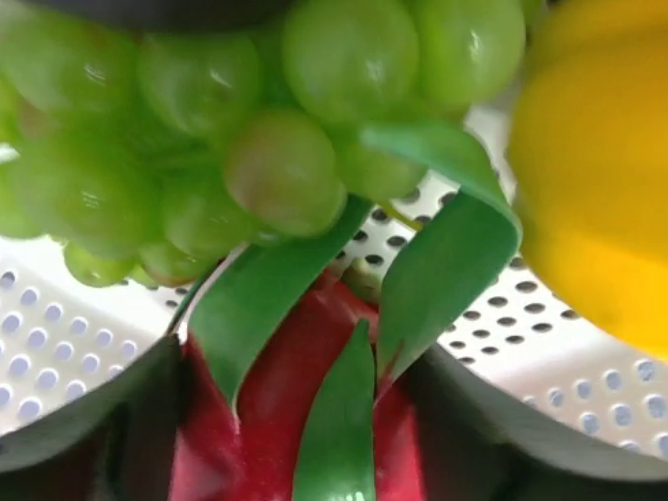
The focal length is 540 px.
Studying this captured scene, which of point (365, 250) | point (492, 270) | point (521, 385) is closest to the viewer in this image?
point (492, 270)

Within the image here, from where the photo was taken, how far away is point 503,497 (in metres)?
0.071

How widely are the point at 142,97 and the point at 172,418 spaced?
0.217 ft

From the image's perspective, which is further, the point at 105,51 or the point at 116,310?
the point at 116,310

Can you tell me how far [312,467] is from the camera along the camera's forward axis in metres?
0.114

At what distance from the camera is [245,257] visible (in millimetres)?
118

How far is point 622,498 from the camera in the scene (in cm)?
4.6

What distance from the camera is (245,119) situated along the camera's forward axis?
0.285 feet

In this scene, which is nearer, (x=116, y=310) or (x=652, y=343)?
(x=652, y=343)

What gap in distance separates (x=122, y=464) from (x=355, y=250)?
10.4 centimetres

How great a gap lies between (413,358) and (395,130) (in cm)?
4.9

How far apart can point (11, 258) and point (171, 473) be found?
11.5 cm

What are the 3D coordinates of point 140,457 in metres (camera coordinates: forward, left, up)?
(0.089, 0.033, -0.036)

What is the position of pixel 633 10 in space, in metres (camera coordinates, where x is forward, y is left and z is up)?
(0.091, -0.049, 0.039)

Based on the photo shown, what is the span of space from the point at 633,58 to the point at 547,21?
0.023m

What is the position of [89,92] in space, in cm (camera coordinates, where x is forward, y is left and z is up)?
(8.2, 3.8, 2.4)

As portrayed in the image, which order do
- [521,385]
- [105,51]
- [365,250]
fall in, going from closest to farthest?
[105,51] < [365,250] < [521,385]

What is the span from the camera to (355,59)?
0.260 feet

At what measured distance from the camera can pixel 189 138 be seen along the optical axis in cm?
8.9

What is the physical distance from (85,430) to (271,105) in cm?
5.8

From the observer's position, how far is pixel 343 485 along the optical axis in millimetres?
114

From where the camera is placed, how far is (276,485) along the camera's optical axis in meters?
0.115
